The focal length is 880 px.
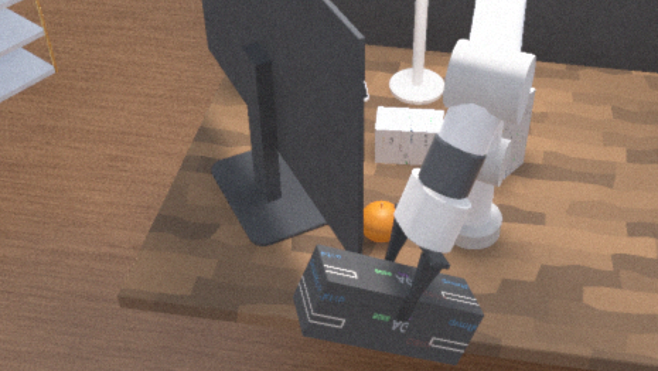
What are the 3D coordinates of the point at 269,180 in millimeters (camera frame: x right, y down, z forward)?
(-94, -8, 1405)

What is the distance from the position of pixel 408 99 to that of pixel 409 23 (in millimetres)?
426

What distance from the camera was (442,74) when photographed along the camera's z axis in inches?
67.20

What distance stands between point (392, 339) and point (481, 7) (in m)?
0.367

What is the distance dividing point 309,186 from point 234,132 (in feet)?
1.134

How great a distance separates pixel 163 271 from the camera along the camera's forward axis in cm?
134.4

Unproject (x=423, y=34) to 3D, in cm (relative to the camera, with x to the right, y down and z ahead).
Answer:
(17.2, -27.4, 157.9)

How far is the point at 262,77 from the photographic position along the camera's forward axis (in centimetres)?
127.0

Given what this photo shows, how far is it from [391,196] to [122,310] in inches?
35.63

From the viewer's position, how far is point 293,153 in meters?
1.306

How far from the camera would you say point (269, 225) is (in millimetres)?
1396

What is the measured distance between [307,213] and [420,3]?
1.413ft

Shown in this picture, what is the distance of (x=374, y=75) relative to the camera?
67.20 inches

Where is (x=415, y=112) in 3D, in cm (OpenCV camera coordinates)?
(14.8, -12.5, 149.6)

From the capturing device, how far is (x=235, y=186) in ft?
4.809

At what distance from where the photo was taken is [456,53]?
2.809 ft

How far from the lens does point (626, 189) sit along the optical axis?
57.29 inches
